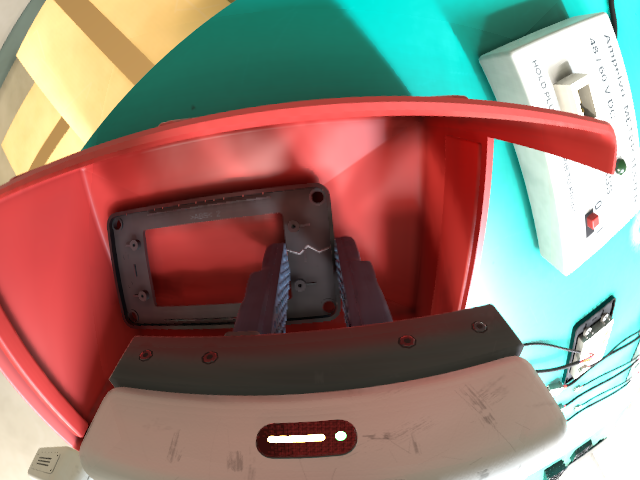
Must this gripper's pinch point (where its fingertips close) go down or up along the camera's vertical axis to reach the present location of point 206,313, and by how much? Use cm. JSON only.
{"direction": "down", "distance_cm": 3.6}

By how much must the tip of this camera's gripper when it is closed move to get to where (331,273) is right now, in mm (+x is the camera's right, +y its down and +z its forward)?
(11, 10, 1)

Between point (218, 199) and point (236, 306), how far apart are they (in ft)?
0.208

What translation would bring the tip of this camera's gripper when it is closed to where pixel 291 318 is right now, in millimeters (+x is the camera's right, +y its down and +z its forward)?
(-12, 37, 3)

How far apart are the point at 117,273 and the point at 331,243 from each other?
0.142 metres

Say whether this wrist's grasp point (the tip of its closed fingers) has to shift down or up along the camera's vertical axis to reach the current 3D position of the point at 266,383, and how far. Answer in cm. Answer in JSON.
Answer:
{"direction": "down", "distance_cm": 2.4}

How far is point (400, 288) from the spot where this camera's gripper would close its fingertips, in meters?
0.075

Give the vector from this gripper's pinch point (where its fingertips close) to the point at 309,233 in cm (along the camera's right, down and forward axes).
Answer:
(-0.1, -1.2, -0.1)

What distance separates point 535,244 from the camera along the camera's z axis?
0.634ft

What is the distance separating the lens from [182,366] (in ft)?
0.215

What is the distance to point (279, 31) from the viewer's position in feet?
0.431

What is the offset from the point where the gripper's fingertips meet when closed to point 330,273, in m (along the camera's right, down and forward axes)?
(0.011, 0.010, 0.001)

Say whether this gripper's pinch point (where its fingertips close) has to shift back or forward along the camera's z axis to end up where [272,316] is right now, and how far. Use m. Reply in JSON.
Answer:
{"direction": "back", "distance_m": 0.061}

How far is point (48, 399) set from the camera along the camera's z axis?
9.3cm

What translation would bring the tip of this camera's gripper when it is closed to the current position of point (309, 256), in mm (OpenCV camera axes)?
(-1, 1, 0)

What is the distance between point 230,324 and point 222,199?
2.88 inches

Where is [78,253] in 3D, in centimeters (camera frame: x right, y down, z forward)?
(-15.9, 0.9, 14.8)

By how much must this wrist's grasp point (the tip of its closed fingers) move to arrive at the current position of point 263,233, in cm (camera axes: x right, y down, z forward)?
(-3.0, -1.3, 1.4)

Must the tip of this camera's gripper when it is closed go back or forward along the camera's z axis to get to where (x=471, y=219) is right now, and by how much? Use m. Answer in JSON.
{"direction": "back", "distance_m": 0.050}

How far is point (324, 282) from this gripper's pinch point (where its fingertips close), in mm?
17
